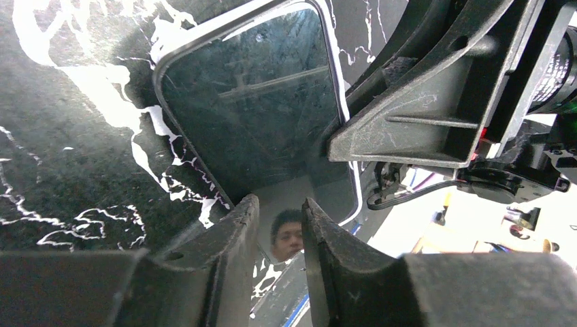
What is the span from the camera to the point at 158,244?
0.459 ft

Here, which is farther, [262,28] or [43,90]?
[262,28]

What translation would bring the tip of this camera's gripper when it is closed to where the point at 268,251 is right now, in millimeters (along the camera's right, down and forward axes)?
(-6, 33, 27)

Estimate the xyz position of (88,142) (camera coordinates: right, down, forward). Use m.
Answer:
(-0.070, -0.008, 0.104)

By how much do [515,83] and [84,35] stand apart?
0.191m

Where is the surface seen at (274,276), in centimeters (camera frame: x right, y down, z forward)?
(-0.7, 8.5, 22.9)

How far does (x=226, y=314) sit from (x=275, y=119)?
3.54 inches

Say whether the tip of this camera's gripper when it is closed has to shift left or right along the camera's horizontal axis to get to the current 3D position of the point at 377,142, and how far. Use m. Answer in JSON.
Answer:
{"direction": "right", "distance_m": 0.052}

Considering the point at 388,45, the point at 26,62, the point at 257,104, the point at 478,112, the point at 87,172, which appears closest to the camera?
the point at 26,62

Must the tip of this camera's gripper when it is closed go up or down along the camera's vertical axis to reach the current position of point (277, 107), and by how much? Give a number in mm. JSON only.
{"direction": "up", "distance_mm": 44}

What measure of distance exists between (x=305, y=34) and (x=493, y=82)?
0.097m

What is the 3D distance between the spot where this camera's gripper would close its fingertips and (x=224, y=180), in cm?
2.9

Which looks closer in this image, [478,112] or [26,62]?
[26,62]

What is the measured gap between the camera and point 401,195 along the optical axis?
0.368 metres

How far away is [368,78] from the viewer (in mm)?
170

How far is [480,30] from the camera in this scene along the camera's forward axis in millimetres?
132

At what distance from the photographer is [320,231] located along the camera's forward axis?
96 mm

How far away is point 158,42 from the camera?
0.113 m

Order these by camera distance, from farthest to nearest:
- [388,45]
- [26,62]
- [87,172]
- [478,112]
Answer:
[388,45], [478,112], [87,172], [26,62]

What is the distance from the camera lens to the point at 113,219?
0.120 meters

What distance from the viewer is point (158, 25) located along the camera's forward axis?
111 millimetres

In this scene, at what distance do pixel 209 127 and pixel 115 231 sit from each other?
0.192 feet

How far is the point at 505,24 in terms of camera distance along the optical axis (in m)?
0.134

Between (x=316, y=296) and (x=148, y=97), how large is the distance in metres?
0.096

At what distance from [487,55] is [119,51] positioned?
0.163 metres

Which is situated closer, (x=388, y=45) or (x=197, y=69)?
(x=197, y=69)

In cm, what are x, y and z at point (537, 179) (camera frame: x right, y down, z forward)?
(25.0, 1.3, 28.6)
